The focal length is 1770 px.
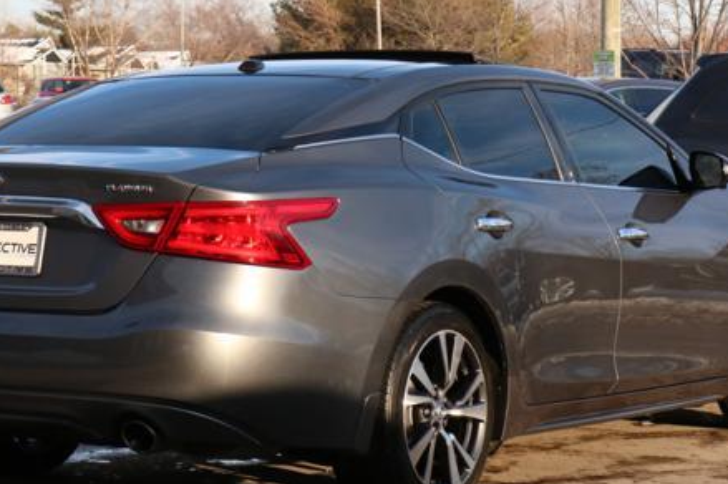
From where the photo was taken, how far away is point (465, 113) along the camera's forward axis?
629 centimetres

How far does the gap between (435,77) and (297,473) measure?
1.56 metres

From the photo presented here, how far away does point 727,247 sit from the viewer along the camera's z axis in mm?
7298

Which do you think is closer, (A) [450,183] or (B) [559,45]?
(A) [450,183]

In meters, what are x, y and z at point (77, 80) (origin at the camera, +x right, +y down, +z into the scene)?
(-8.42, -4.74, 51.66)

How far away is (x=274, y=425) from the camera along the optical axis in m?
5.21

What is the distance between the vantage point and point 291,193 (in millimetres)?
5296

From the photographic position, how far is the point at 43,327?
17.0 ft

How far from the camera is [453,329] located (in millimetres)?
5777

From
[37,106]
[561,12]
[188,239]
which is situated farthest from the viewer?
[561,12]

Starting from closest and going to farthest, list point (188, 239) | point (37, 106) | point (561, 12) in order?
point (188, 239) < point (37, 106) < point (561, 12)

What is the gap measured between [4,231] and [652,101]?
56.8 feet

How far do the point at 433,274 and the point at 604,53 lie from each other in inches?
624

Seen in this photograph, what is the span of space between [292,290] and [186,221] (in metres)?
0.37

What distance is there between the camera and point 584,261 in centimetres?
643

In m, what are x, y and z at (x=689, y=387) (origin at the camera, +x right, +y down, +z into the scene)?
(1.30, 0.58, 7.11)

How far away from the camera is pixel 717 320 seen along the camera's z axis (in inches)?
283

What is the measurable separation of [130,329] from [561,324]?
71.6 inches

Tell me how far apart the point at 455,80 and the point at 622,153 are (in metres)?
1.05

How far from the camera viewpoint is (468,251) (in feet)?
19.1

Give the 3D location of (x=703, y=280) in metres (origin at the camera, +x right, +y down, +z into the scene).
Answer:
(1.36, 0.16, 7.09)

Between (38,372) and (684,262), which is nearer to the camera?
(38,372)

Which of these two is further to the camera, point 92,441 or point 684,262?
point 684,262
